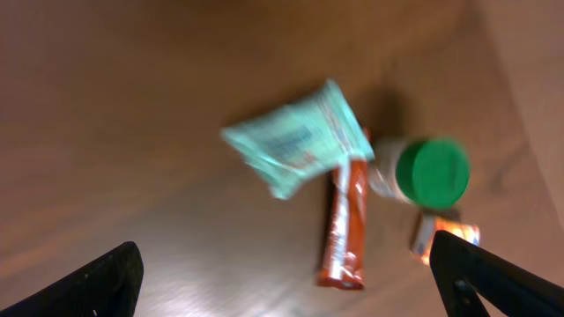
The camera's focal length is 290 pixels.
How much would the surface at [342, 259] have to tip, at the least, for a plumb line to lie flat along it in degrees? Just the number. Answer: 84
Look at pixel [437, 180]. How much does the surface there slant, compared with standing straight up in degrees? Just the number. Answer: 89
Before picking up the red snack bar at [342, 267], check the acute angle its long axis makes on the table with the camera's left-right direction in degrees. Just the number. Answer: 90
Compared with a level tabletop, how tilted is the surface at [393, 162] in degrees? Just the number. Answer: 88
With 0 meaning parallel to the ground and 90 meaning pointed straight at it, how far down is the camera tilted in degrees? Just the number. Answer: 74
